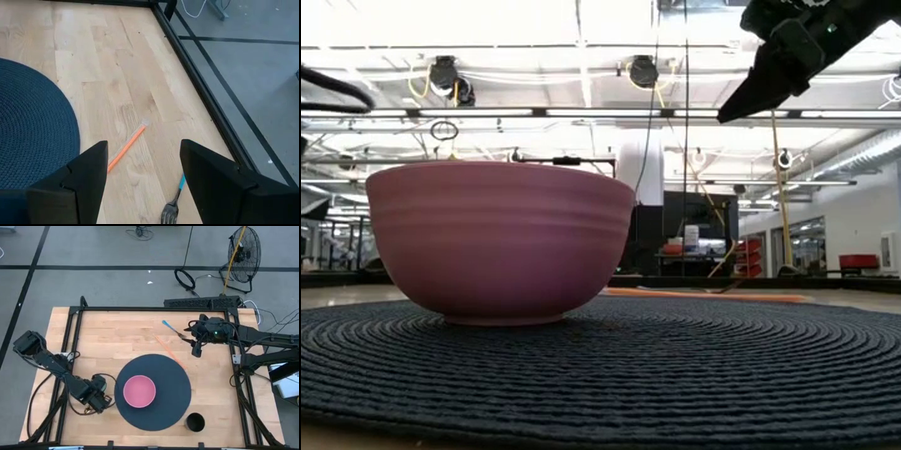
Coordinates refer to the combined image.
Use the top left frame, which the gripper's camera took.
### how far sideways is the blue fork @ column 174, row 203 from the tool tip
Use centimeters. Just the number. Use signs: + is right.
+6.5

### How far does the hand need to go straight ahead to be even with the orange stick @ column 126, row 148 (centimeters)? Just the number.
20.3

### Estimate the sideways and vertical offset of the orange stick @ column 126, row 148 from the gripper's line of sight. Use centimeters. Just the number. Use signs: + is right and up.
(-0.7, -12.0)

### From the fingertips, how far forward (along the gripper axis) is the blue fork @ column 174, row 203 (centimeters)? Just the number.
14.1

